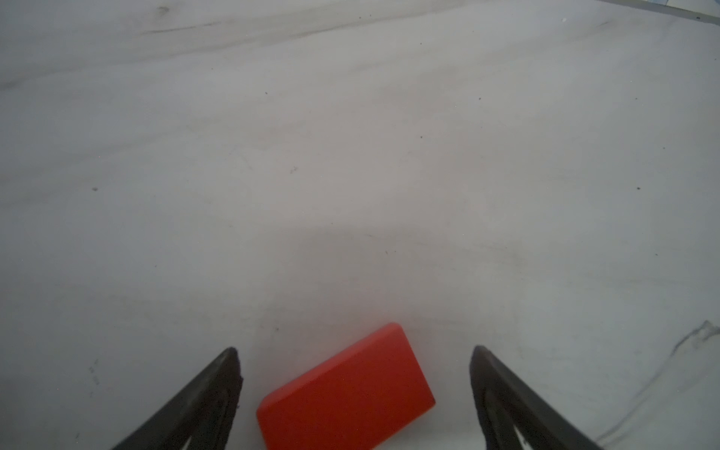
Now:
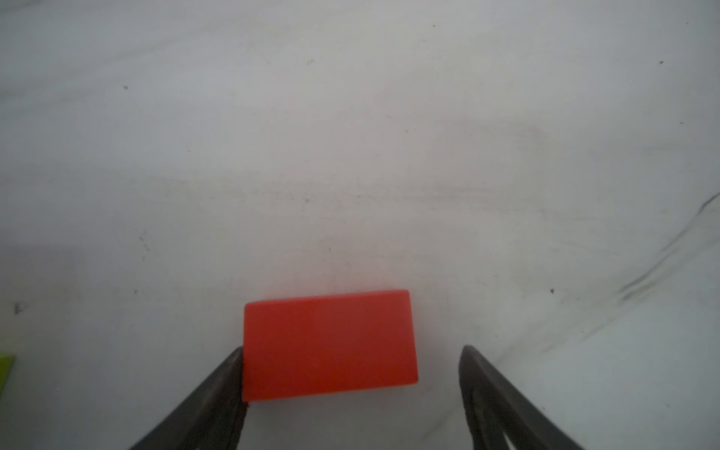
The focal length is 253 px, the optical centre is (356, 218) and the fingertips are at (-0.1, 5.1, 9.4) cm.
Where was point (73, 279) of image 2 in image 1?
[8, 419]
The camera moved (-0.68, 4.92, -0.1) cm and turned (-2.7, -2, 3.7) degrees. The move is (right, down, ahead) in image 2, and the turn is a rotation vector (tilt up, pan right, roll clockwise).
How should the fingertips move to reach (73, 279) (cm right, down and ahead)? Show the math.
Same point in image 1: (8, 419)
Lens distortion: small
Without the rotation = (8, 419) rotated by (2.7, 2, -3.7) degrees = (56, 412)
Disparity in y = 412 - 279 = 133 px
Pixels from centre = 412 - 218 = 194 px
Depth = (focal length * move down - pixels from centre * move ahead) / disparity = (253 * 4.92 - 194 * (-0.1)) / 133 = (1244.76 - (-19.4)) / 133 = 1264.16 / 133 = 9.5 cm
Right of the camera: about -10.6 cm
Down from the camera: about 2.1 cm
Offset = (right, down, depth) - fingertips = (-10.6, 2.1, 9.5) - (-0.1, 5.1, 9.4) = (-10.5, -3.0, 0.1) cm
Would closing now pinch that exact spot? no
